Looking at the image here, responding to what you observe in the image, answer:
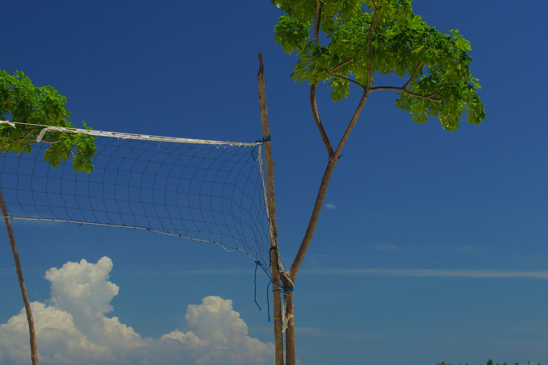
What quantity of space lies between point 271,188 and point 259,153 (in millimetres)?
578

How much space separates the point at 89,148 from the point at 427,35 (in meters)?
6.50

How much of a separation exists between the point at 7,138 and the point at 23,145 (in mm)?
398

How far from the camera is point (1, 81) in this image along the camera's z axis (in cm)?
1006

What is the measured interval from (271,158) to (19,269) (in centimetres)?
494

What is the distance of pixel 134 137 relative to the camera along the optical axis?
881cm

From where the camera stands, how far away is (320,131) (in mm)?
8955

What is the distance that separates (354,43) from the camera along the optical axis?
8837 millimetres

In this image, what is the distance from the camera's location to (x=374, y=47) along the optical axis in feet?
28.3

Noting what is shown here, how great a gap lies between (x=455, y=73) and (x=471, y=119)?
2.73 ft

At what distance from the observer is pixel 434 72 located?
883 centimetres

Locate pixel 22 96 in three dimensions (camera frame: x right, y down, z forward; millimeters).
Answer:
(-4122, -1434, 10231)

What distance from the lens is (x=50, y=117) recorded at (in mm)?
10552

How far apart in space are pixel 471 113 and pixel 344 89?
7.05 feet

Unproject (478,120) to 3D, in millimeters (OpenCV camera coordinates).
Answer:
(3359, -1037, 8787)

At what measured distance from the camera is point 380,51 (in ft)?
28.2

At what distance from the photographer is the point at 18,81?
10.3m

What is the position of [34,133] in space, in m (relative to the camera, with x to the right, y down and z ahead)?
(-4.02, -0.83, 10.44)
